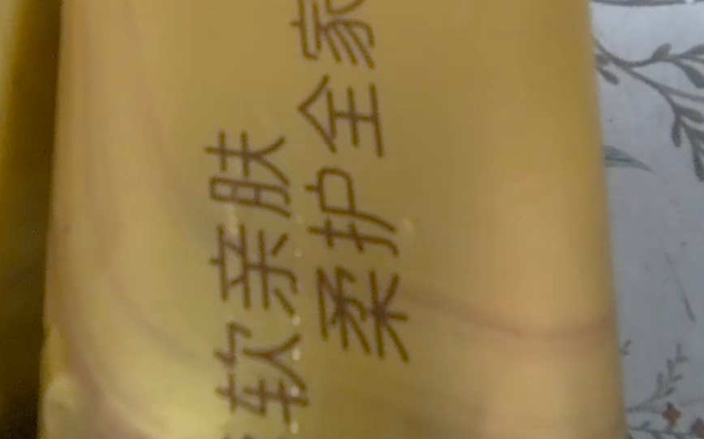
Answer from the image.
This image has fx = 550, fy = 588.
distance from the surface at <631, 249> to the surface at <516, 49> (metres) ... 0.09
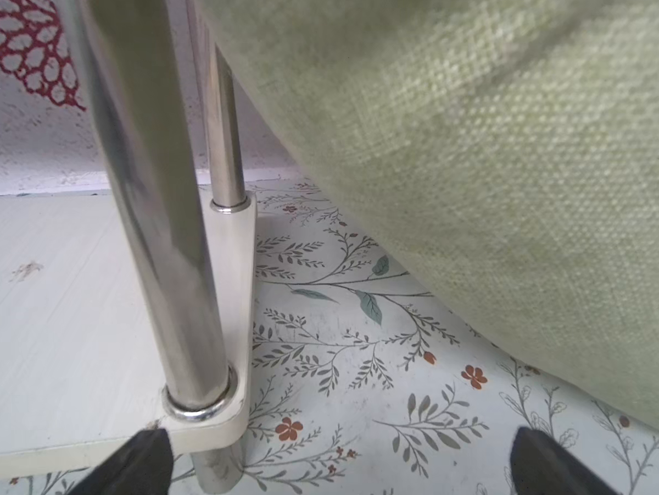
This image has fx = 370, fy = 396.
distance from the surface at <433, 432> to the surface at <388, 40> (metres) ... 0.21
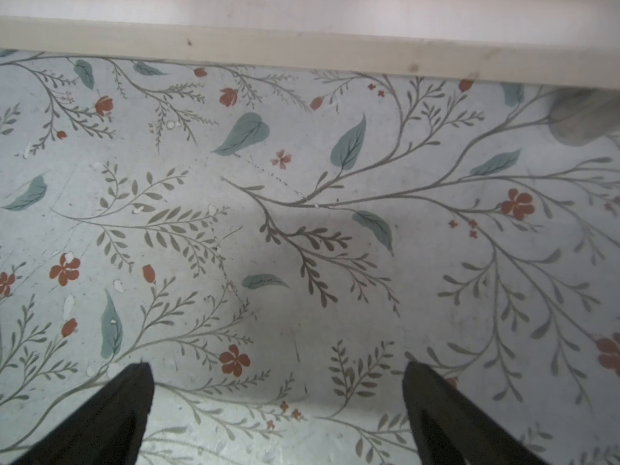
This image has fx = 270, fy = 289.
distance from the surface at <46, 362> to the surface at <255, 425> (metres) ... 0.12
